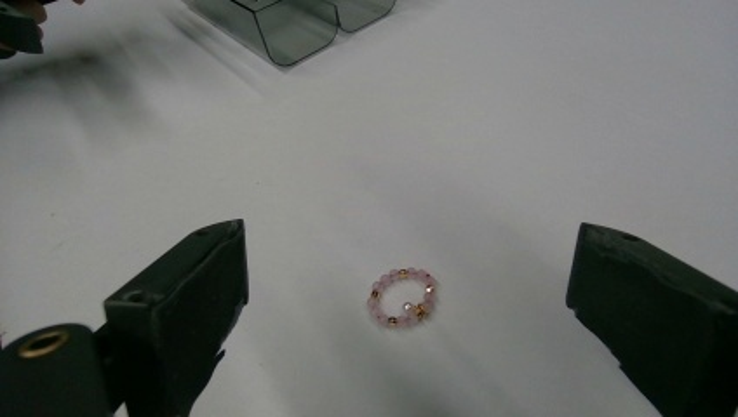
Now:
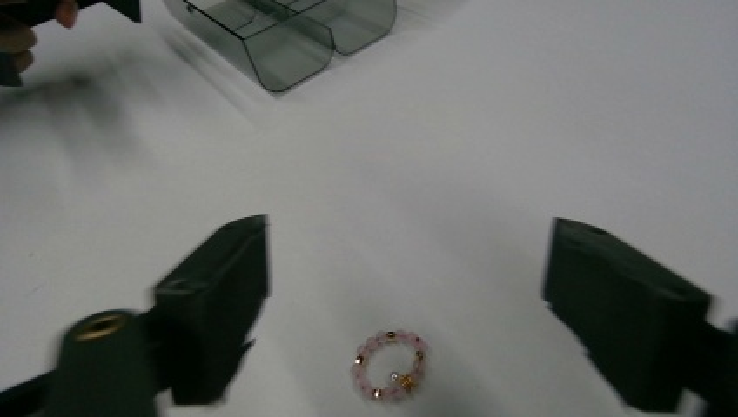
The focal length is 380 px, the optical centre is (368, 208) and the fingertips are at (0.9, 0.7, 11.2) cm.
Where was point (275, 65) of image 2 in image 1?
[281, 41]
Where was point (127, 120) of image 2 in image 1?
[138, 94]
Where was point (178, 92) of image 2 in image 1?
[186, 68]
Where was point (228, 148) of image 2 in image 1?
[239, 117]
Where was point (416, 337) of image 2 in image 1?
[426, 274]
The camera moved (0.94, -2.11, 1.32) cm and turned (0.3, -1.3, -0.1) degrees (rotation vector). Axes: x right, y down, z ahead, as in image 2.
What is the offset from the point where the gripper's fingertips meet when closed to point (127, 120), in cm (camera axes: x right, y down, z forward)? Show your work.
Match in image 1: (138, 94)
Lens distortion: small
With the camera's turn undone = (138, 94) rotated by (-0.3, 1.3, 0.1) degrees = (150, 97)
Shift in x = 150 - 127 = 23 px
Pixels from centre = 150 - 368 = -218 px
Depth = (focal length * move right - pixels from centre * move ahead) / shift = (380 * 0.94 - (-218) * 1.32) / 23 = (357.2 - (-287.76)) / 23 = 644.96 / 23 = 28.0 cm
Right of the camera = (x - centre x) * depth / focal length = (127 - 368) * 28.0 / 380 = -17.8 cm
Down from the camera = (y - centre y) * depth / focal length = (120 - 208) * 28.0 / 380 = -6.5 cm
From the fingertips = (right, down, depth) - fingertips = (-17.8, -6.5, 28.0) - (0.9, 0.7, 11.2) = (-18.7, -7.2, 16.8) cm
Would the fingertips close on that exact spot? no
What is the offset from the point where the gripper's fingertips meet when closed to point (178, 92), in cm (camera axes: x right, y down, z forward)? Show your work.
Match in image 1: (186, 68)
Lens distortion: small
With the camera's turn undone = (186, 68) rotated by (-0.3, 1.3, 0.1) degrees = (197, 71)
Shift in y = 71 - 92 = -21 px
Pixels from centre = 71 - 208 = -137 px
Depth = (focal length * move down - pixels from centre * move ahead) / shift = (380 * (-2.11) - (-137) * 1.32) / (-21) = (-801.8 - (-180.84)) / (-21) = -620.96 / (-21) = 29.6 cm
Right of the camera = (x - centre x) * depth / focal length = (178 - 368) * 29.6 / 380 = -14.8 cm
Down from the camera = (y - centre y) * depth / focal length = (92 - 208) * 29.6 / 380 = -9.0 cm
From the fingertips = (right, down, depth) - fingertips = (-14.8, -9.0, 29.6) - (0.9, 0.7, 11.2) = (-15.7, -9.7, 18.4) cm
Would the fingertips close on that exact spot? no
